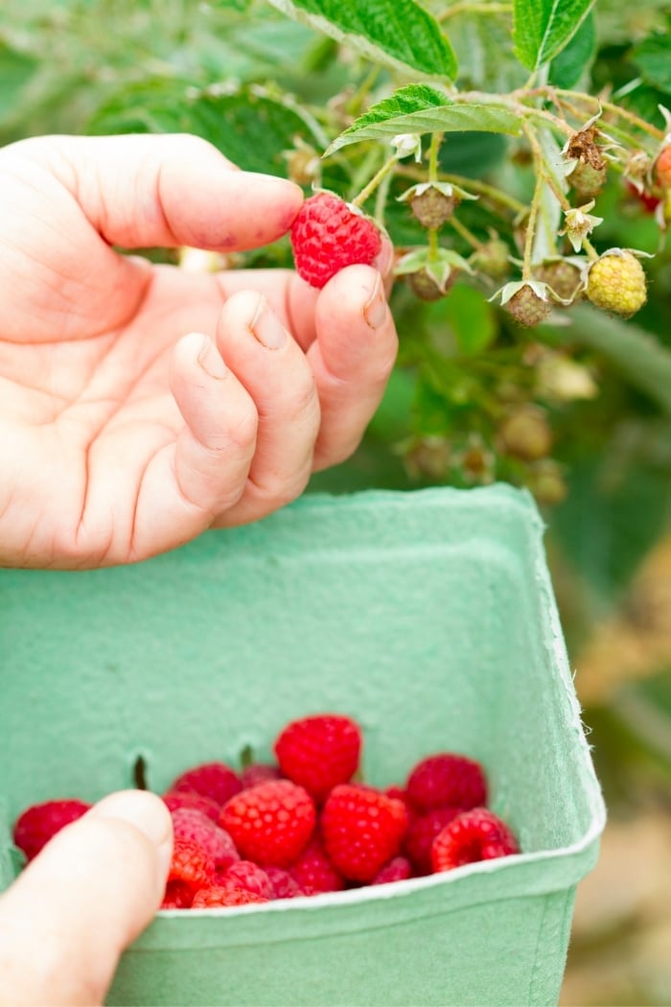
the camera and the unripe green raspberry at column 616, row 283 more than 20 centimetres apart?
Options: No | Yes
Yes
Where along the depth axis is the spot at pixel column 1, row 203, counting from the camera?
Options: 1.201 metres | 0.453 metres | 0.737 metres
0.453 metres
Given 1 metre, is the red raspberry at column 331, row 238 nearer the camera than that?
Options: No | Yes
Yes
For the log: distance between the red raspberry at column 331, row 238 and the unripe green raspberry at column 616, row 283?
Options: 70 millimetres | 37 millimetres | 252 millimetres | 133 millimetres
70 millimetres
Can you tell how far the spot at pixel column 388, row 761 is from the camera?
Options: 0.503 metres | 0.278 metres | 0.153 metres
0.503 metres
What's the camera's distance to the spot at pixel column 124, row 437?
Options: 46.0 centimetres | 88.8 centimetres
46.0 centimetres
